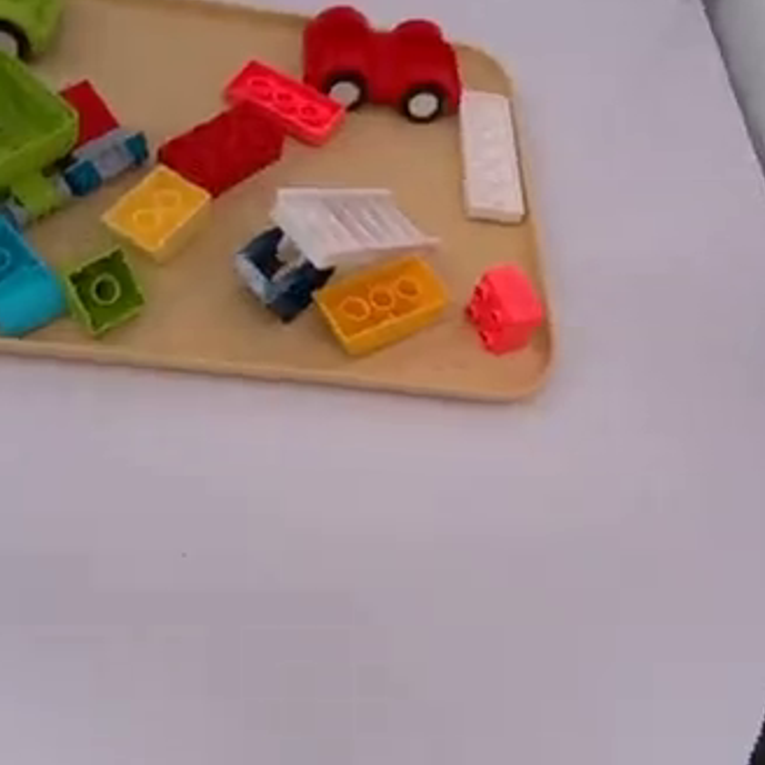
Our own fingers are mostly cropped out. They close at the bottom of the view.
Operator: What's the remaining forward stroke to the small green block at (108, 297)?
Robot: about 33.8 centimeters
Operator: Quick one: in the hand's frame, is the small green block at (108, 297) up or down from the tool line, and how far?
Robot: down by 6.6 centimeters
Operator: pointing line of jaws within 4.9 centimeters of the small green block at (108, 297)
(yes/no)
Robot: no
